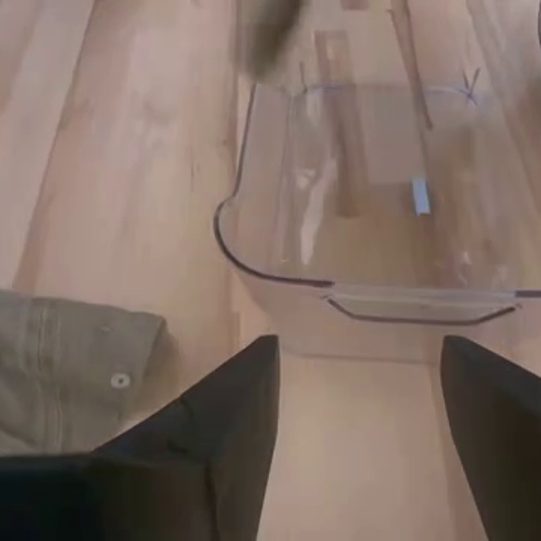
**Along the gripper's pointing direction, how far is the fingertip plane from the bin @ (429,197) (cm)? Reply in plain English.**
Ignoring sideways offset, the bin @ (429,197) is ahead of the fingertips along the gripper's axis by 23.9 cm.

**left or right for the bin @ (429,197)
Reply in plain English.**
Aligning the TCP with the bin @ (429,197) requires a shift to the right.

